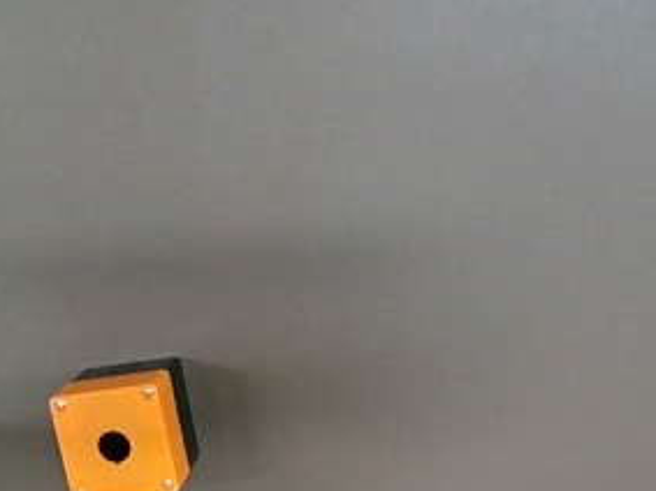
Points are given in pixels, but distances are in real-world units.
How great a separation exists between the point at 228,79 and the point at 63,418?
0.24 metres

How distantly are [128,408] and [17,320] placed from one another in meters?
0.12

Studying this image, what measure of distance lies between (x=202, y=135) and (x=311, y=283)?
4.88 inches

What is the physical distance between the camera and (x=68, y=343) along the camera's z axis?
0.65m

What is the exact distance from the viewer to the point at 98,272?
25.09 inches

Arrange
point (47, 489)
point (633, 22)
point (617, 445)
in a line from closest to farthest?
point (633, 22) → point (617, 445) → point (47, 489)

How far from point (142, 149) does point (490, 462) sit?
327 mm

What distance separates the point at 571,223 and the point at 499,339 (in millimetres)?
94

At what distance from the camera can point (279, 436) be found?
64.7 centimetres

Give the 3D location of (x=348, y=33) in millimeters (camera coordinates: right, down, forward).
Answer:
(15, -138, 592)

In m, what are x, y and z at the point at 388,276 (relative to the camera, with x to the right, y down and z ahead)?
(0.042, 0.022, 0.618)

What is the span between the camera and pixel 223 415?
647mm

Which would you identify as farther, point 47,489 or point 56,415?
point 47,489

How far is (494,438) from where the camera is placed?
632 millimetres

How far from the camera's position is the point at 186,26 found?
0.60 meters

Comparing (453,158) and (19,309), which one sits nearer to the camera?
(453,158)

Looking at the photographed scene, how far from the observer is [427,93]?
59.4cm

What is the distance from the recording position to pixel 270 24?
59.7cm

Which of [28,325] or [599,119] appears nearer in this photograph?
[599,119]

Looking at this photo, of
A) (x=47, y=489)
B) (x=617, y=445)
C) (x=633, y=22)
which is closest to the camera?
(x=633, y=22)

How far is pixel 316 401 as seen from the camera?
0.64 metres

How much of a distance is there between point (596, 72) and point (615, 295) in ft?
0.50

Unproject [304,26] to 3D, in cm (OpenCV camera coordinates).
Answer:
(-1.4, -14.3, 59.5)
